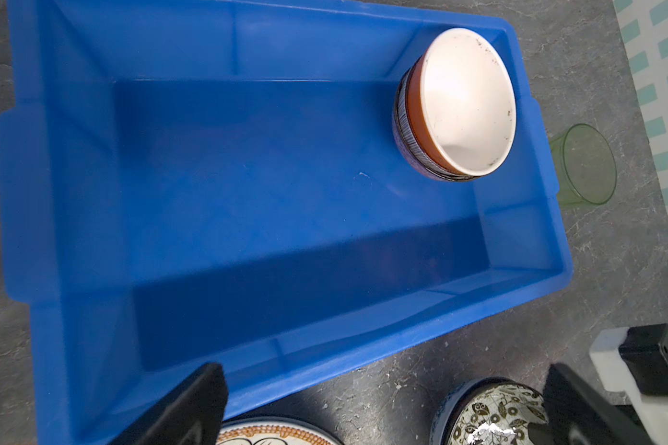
Question: Would packing the green cup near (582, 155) away shrink the tally of items left of the gripper in the camera's view?
Answer: No.

Question: If the camera image were mistakenly flipped horizontally, would the green cup appear to the right or left of the gripper?
Answer: Left.

Question: In a selfie-style mirrored version of this photo, is the blue bin near (224, 223) on the left side?
Answer: No.

